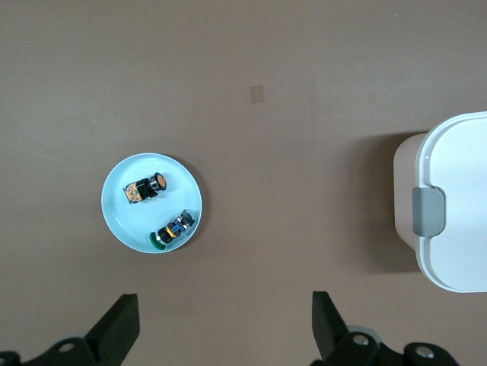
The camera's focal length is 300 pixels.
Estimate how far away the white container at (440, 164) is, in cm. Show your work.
Real size ≈ 21.4 cm
Edge pixels: (440, 124), (440, 286)
Size in pixels = 286 - 124 = 162 px
Depth = focal length × real size / size in pixels = 300 × 21.4 / 162 = 39.6 cm
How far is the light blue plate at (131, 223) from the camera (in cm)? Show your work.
Real size ≈ 18.7 cm
Edge pixels: (101, 203), (202, 203)
Size in pixels = 202 - 101 = 101 px
Depth = focal length × real size / size in pixels = 300 × 18.7 / 101 = 55.5 cm
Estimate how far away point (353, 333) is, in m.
0.112
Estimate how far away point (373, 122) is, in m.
0.511
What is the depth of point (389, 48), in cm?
49.4
